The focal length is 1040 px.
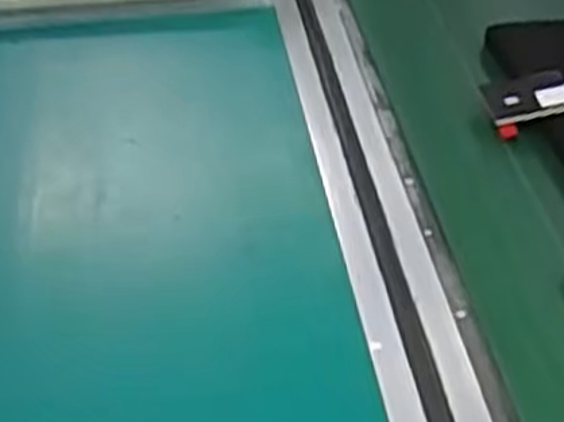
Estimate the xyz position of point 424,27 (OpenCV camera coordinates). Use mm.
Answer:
(113, -145, 818)

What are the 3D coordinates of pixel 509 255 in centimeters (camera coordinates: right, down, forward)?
(11.4, 2.2, 51.6)

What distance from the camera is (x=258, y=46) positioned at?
25.52 inches

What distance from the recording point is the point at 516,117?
0.563 meters

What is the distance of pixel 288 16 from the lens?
0.654m

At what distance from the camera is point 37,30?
2.123 ft

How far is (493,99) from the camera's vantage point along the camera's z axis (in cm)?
56.9

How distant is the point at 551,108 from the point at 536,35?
99 mm

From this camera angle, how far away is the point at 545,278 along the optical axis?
477mm

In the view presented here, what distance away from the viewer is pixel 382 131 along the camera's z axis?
0.566 metres

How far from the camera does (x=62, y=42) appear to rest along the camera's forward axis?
0.644 m

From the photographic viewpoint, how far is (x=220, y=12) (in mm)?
658

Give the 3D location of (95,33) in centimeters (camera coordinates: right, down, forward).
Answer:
(-11.3, -10.8, 64.1)
